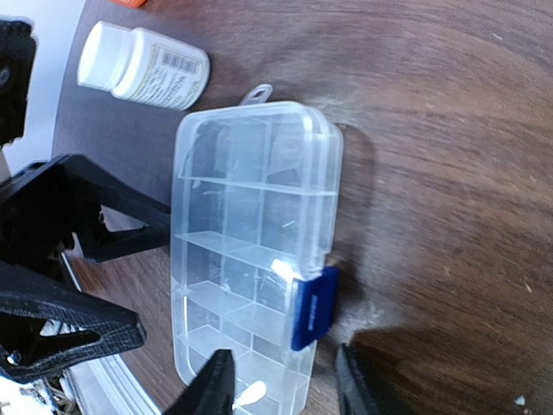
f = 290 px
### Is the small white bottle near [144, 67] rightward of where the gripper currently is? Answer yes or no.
no

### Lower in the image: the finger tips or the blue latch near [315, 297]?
The finger tips are lower in the image.

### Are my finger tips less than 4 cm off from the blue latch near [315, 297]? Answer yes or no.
yes

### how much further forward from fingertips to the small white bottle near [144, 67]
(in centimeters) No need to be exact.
Still 6 cm.

